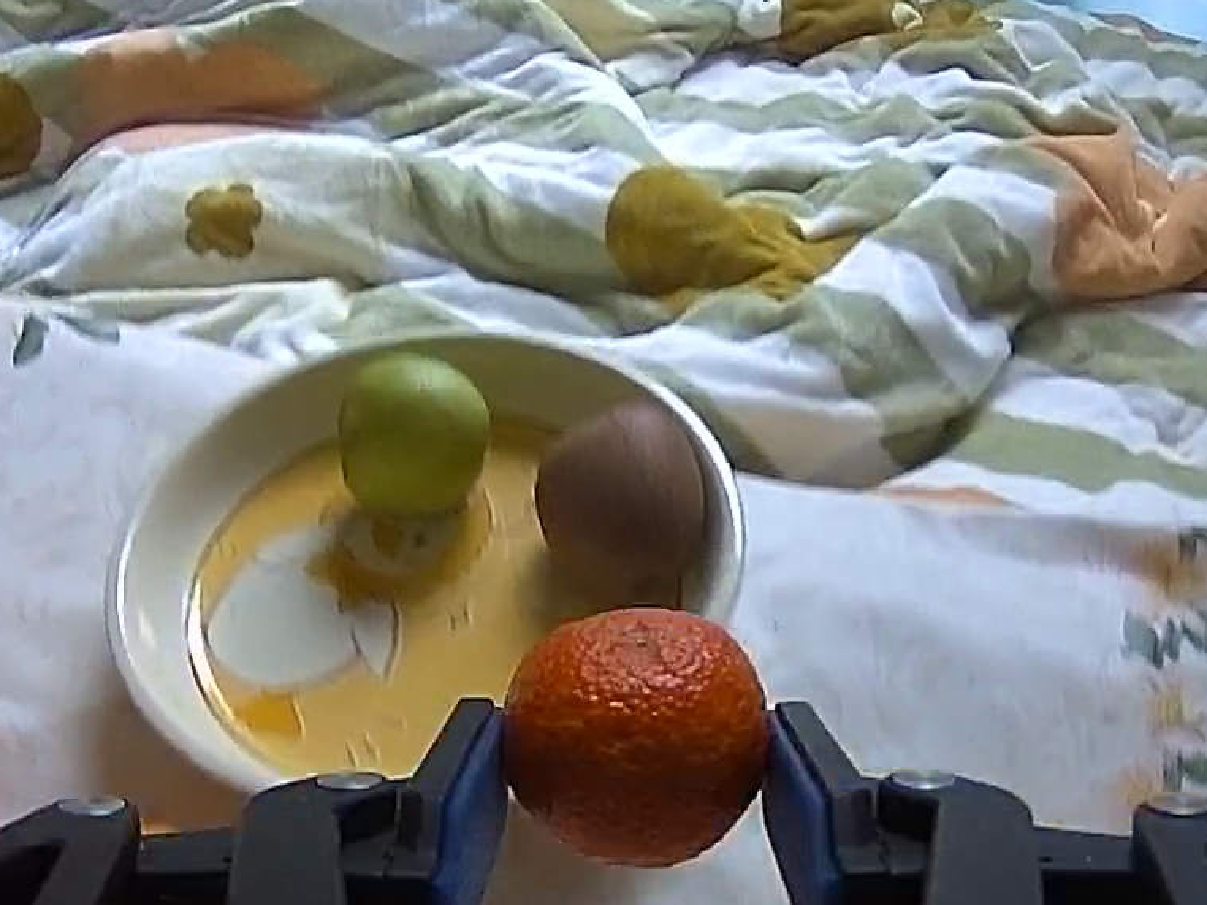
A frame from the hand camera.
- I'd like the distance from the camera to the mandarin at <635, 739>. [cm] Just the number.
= 12.1
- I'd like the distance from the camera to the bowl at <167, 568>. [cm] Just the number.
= 36.4
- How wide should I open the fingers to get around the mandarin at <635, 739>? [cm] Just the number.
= 2.9
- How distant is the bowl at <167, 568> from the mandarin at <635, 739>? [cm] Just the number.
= 28.6
